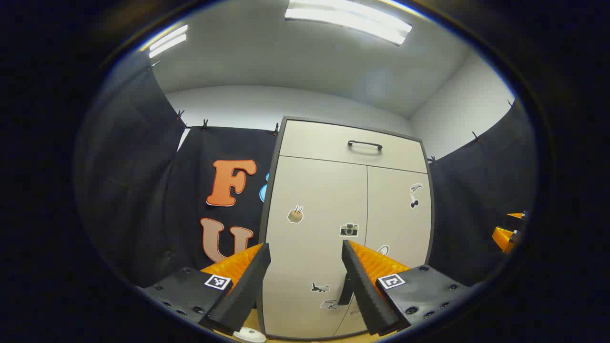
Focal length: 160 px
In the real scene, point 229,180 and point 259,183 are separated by 18 centimeters, point to point.
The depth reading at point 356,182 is 40 centimeters.
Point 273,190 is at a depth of 39 centimeters.
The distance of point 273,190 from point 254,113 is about 166 centimeters.
